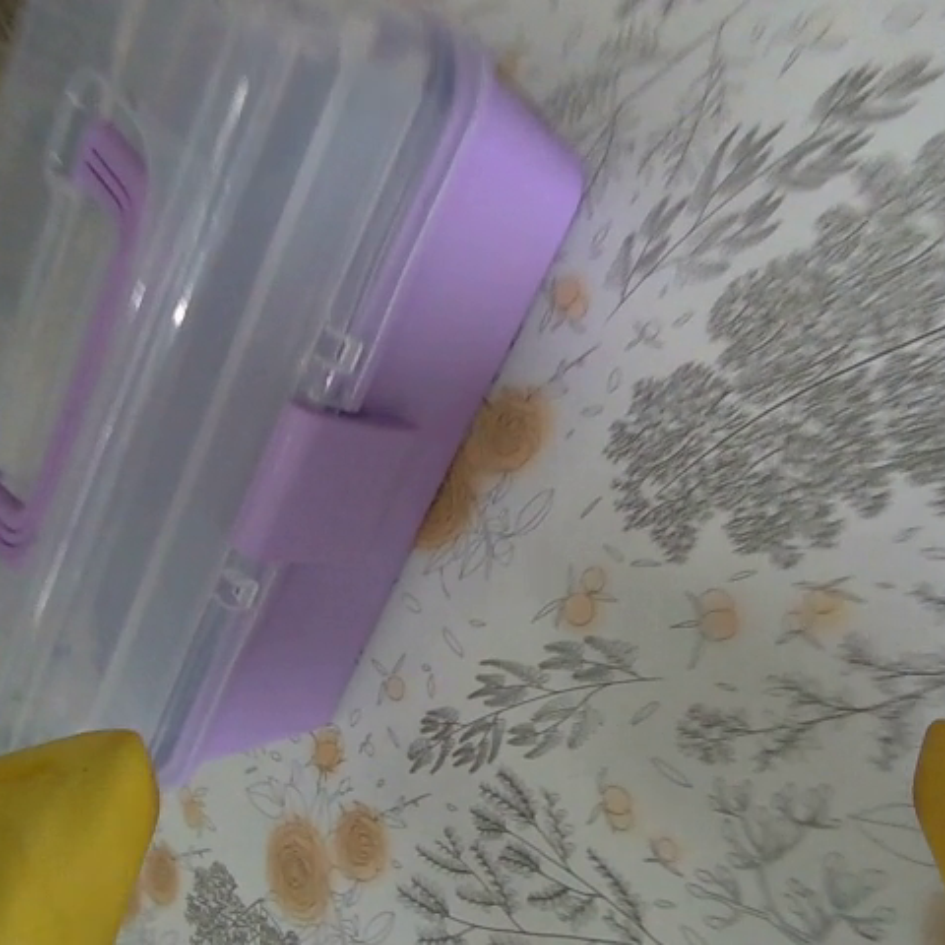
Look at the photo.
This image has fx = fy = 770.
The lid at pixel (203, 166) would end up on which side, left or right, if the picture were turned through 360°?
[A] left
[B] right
[A]
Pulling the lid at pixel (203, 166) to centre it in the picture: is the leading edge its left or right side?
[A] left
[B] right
[B]
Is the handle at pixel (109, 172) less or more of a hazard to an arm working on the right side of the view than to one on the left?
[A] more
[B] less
[B]
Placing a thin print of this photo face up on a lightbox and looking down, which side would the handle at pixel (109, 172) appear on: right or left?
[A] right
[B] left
[B]
